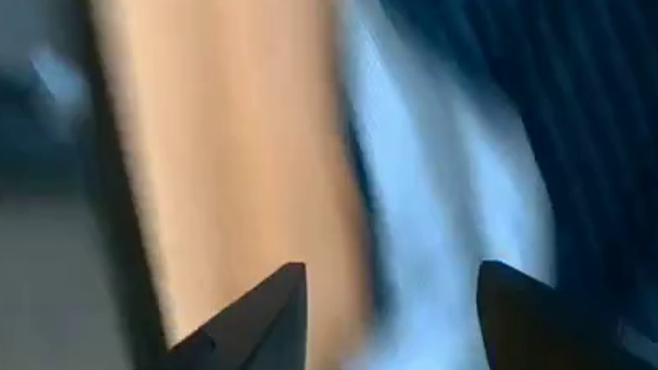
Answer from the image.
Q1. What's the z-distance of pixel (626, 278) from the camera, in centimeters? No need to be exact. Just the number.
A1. 19

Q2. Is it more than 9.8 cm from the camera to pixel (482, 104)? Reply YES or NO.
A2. YES.

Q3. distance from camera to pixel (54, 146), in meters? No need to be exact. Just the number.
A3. 0.23

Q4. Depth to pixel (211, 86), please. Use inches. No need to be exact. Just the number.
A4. 9

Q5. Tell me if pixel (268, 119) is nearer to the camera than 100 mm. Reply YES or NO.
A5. NO.

